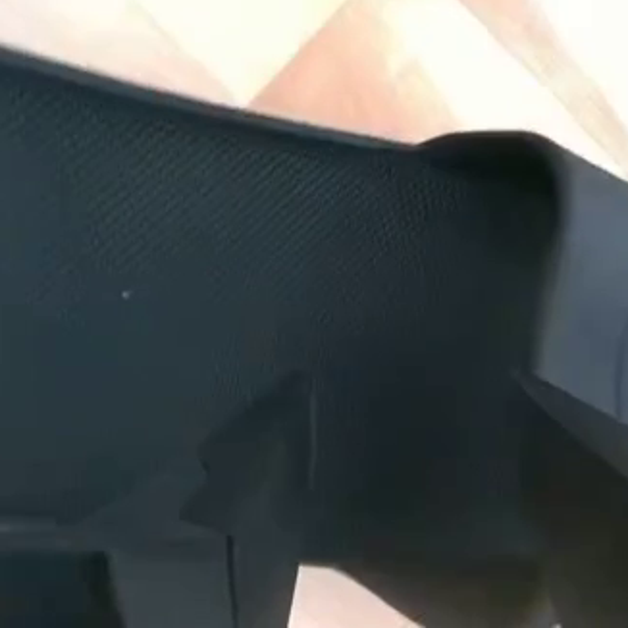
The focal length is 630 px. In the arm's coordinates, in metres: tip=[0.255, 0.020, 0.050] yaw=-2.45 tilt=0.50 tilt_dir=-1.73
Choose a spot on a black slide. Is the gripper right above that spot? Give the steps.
Black slide: at (70, 253)
Spot straight below the gripper: (321, 349)
Error right in the picture ≈ -0.057 m
Error up in the picture ≈ 0.024 m
Picture right, in the arm's axes = (cos(yaw), sin(yaw)) = (cos(-2.45), sin(-2.45)) = (-0.770, -0.638)
Picture up, in the arm's axes = (-sin(yaw), cos(yaw)) = (0.638, -0.770)
Move = error right * picture right + error up * picture up = -0.057 * (-0.770, -0.638) + 0.024 * (0.638, -0.770) = (0.059, 0.018) m
Target = tip + move = (0.255, 0.020) + (0.059, 0.018) = (0.314, 0.038) m
Length of the move = sqrt(0.059^2 + 0.018^2) = 0.062 m
Lined up (within 0.02 m)? 0.062 >= 0.02, so no
